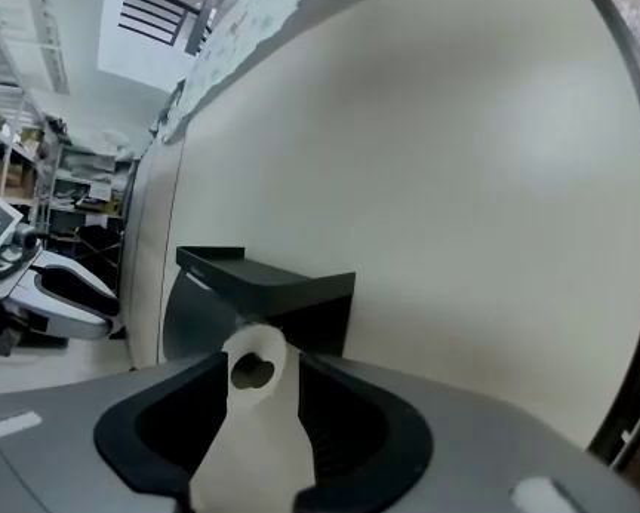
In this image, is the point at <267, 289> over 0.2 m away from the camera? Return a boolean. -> false
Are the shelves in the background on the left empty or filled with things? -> Filled with things
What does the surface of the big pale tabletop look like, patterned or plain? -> It is plain and smooth, with a soft shine where the light hits it.
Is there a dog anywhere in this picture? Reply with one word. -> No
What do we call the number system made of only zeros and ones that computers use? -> Binary
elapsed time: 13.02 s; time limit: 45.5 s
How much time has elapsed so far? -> The elapsed time is 13.02 s.
